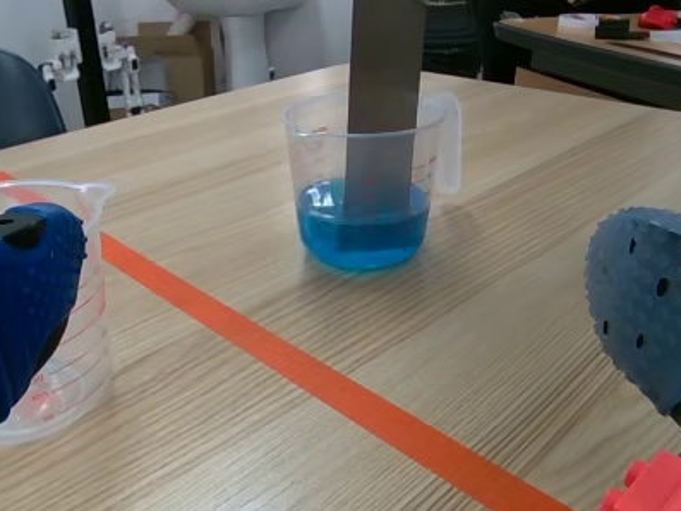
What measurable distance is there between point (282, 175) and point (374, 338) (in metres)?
0.241

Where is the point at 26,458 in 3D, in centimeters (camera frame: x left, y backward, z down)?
(12.4, -25.6, 8.1)

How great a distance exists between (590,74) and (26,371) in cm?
114.0

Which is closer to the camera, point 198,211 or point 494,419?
point 494,419

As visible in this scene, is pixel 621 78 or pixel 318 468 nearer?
pixel 318 468

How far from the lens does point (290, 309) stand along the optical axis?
0.360 m

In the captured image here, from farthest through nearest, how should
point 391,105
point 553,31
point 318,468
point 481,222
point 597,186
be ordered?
1. point 553,31
2. point 597,186
3. point 481,222
4. point 391,105
5. point 318,468

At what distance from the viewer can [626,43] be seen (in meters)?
1.099

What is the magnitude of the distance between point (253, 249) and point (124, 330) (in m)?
0.109

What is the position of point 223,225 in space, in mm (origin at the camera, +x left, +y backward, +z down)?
(80, -456, -21)

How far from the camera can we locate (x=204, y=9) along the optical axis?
2.032 m

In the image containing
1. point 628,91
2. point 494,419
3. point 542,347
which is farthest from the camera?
point 628,91

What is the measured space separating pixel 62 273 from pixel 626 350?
0.088m

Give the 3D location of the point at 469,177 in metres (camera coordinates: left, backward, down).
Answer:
(-0.099, -0.538, -0.061)

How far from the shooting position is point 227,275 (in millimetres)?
394

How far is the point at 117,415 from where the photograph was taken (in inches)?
11.05

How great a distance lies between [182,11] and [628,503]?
213.4 centimetres

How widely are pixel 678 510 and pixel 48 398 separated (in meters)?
0.219

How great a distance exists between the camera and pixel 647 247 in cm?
9.8

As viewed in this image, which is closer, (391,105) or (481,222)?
(391,105)

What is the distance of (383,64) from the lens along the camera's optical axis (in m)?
0.371

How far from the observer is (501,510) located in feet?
0.790

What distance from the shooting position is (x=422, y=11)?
362mm
